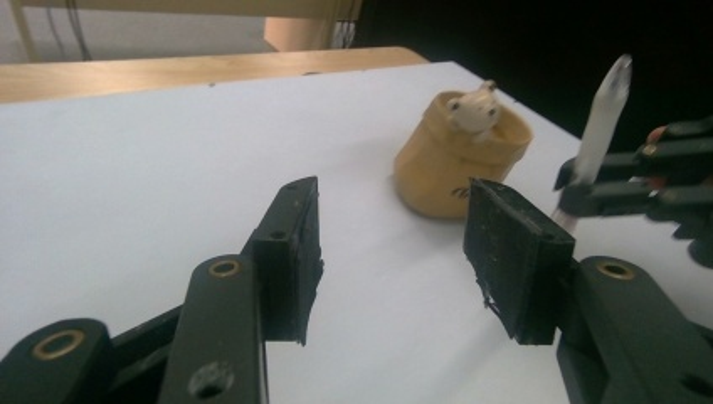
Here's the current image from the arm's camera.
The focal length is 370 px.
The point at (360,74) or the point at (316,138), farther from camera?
The point at (360,74)
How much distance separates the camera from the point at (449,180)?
Around 25.9cm
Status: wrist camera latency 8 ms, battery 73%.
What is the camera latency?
8 ms
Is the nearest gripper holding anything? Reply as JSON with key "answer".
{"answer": "no"}
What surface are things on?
They are on a plain white tabletop or sheet.
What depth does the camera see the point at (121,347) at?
Around 6.0cm
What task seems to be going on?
Robot grippers seem to be putting a pen into a holder.
